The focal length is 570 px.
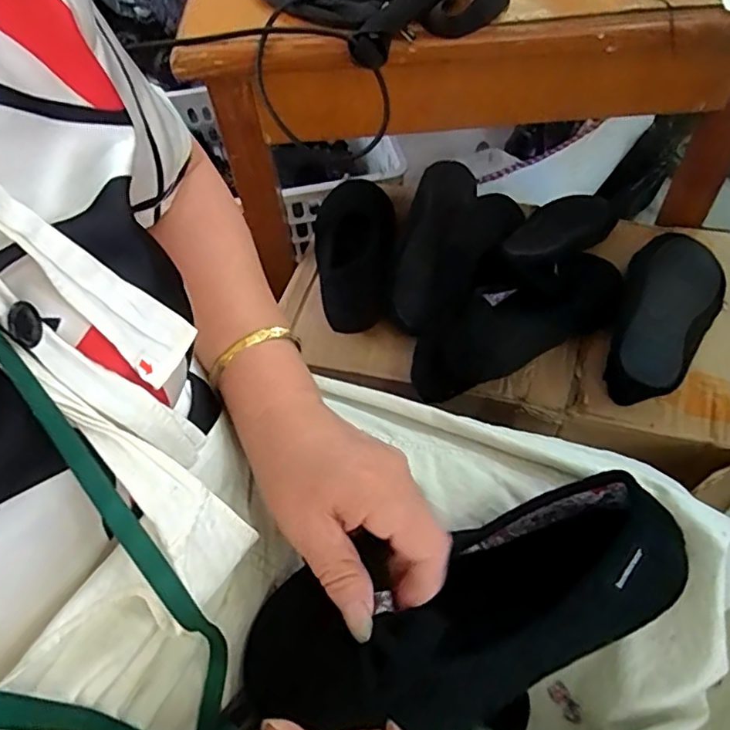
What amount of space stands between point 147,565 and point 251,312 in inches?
6.18

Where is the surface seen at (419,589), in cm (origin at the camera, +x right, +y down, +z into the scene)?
(2.8, 11.0, 29.6)

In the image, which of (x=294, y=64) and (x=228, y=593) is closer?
(x=228, y=593)

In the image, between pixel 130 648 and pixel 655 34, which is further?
pixel 655 34

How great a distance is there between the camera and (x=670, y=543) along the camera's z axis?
33.5 centimetres

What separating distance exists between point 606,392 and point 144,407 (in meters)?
0.501

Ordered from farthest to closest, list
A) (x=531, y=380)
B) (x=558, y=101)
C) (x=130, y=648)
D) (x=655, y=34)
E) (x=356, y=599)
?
(x=531, y=380) → (x=558, y=101) → (x=655, y=34) → (x=356, y=599) → (x=130, y=648)

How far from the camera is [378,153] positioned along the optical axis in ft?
3.047

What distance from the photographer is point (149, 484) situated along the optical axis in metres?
0.229

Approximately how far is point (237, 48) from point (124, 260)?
0.369m

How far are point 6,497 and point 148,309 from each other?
3.07 inches

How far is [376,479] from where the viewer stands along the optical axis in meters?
0.291

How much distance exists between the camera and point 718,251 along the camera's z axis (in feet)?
2.235

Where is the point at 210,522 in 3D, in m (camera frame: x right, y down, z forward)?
(-0.067, 0.067, 0.262)

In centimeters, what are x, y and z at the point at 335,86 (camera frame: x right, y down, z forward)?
(-2.8, -26.6, 51.7)

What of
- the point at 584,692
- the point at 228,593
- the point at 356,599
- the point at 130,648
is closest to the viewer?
the point at 130,648

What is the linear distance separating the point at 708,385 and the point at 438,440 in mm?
356

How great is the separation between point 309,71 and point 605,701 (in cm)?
53.5

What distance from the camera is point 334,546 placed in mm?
297

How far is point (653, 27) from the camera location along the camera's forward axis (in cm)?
47.6

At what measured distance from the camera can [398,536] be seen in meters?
0.292

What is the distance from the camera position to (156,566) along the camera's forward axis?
23.8 centimetres

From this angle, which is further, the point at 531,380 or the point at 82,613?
the point at 531,380
